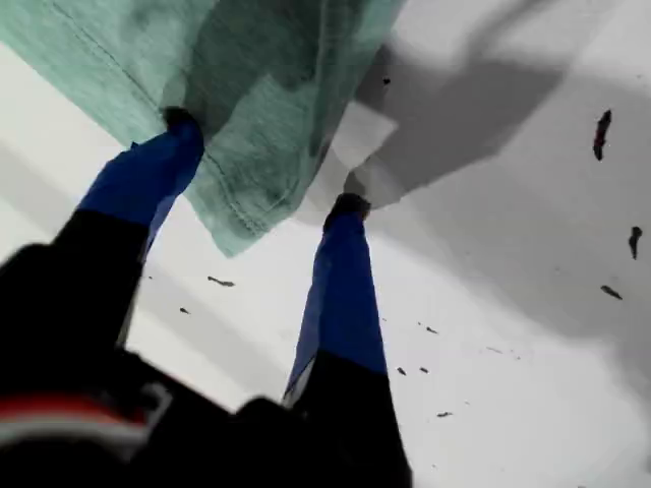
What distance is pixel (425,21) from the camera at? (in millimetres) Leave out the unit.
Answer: 109
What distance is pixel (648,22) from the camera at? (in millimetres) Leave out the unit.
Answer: 96
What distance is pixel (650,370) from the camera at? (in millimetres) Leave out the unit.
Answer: 150
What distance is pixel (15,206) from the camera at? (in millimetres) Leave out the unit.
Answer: 222
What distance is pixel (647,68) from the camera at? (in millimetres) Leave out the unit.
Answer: 101
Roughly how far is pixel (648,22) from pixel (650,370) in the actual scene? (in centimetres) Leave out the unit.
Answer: 10.3
